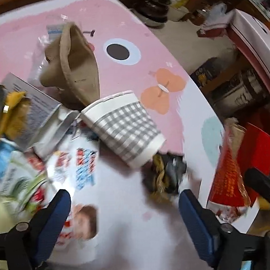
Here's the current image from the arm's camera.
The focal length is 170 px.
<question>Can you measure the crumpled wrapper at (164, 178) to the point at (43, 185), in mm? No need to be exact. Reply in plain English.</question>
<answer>~124 mm</answer>
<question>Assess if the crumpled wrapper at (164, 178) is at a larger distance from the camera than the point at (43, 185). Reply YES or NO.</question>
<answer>YES.</answer>
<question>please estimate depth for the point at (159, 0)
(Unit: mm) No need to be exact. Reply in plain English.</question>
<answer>1145 mm, roughly.</answer>
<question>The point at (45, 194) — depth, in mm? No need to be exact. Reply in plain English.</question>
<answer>Approximately 143 mm.</answer>
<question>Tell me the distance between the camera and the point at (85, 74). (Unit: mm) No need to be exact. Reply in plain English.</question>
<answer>Approximately 222 mm.</answer>
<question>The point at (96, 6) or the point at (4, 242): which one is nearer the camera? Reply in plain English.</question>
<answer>The point at (4, 242) is in front.</answer>
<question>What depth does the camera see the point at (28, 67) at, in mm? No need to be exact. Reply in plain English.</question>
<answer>Estimated at 206 mm.</answer>
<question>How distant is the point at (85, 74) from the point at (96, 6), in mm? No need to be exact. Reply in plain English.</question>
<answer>roughly 218 mm</answer>
